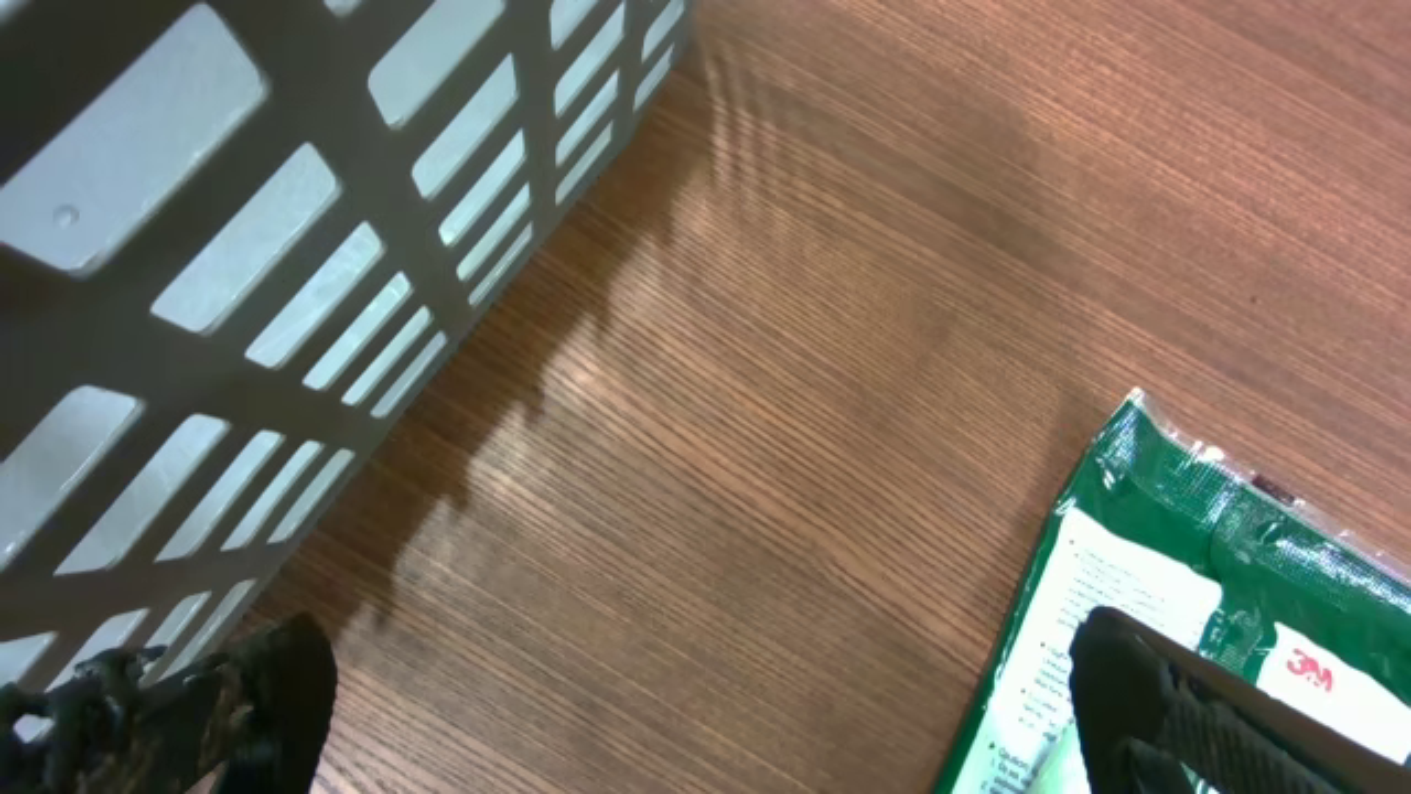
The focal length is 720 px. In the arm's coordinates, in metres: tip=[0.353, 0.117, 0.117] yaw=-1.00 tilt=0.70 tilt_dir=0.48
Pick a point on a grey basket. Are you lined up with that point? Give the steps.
Grey basket: at (340, 140)
Spot straight below the gripper: (671, 609)
Error right in the image ≈ -0.053 m
Error up in the image ≈ 0.070 m
Image right, in the arm's axes = (cos(yaw), sin(yaw)) = (cos(-1.00), sin(-1.00)) = (0.540, -0.841)
Image up, in the arm's axes = (-sin(yaw), cos(yaw)) = (0.841, 0.540)
Move = error right × image right + error up × image up = -0.053 × (0.540, -0.841) + 0.070 × (0.841, 0.540) = (0.030, 0.082) m
New position = tip + move = (0.353, 0.117) + (0.030, 0.082) = (0.383, 0.199) m
Length of the move = √(0.030² + 0.082²) = 0.087 m
Lined up (within 0.02 m)? 0.087 ≥ 0.02, so no
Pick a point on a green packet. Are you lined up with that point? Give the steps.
Green packet: at (1178, 541)
Spot straight below the gripper: (671, 609)
Error right in the image ≈ 0.164 m
Error up in the image ≈ 0.023 m
Image right, in the arm's axes = (cos(yaw), sin(yaw)) = (cos(-1.00), sin(-1.00)) = (0.540, -0.841)
Image up, in the arm's axes = (-sin(yaw), cos(yaw)) = (0.841, 0.540)
Move = error right × image right + error up × image up = 0.164 × (0.540, -0.841) + 0.023 × (0.841, 0.540) = (0.108, -0.126) m
New position = tip + move = (0.353, 0.117) + (0.108, -0.126) = (0.461, -0.009) m
Length of the move = √(0.108² + (-0.126)²) = 0.166 m
Lined up (within 0.02 m)? 0.166 ≥ 0.02, so no
